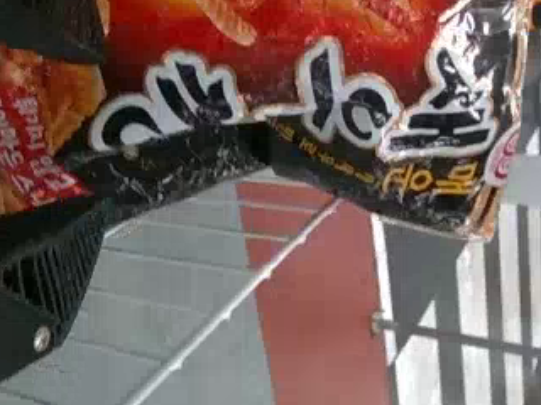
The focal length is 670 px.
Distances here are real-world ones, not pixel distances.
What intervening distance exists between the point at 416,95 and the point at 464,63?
1.6 centimetres

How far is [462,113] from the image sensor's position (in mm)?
186

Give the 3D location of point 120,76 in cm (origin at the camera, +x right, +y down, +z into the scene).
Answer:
(-4.1, -3.5, 18.4)

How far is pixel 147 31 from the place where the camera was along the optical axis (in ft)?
0.595

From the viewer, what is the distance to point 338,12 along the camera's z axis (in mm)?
182

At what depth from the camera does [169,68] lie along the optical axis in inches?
7.20

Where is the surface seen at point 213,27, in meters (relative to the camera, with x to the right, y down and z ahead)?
(-0.016, -0.048, 0.182)

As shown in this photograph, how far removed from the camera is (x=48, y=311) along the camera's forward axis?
0.157 meters

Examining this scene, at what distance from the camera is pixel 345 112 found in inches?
7.38

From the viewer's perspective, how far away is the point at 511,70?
18.4 cm

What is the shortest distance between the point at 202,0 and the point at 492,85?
0.280 feet

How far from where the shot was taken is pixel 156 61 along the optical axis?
183 mm

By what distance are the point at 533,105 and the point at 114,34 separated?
5.627 metres

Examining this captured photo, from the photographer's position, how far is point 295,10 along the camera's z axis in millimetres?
183

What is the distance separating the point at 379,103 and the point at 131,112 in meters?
0.069

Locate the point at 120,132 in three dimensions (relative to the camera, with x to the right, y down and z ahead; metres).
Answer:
(-0.041, -0.020, 0.189)

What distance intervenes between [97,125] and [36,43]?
0.037m

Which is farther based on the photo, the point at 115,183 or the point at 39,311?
the point at 115,183
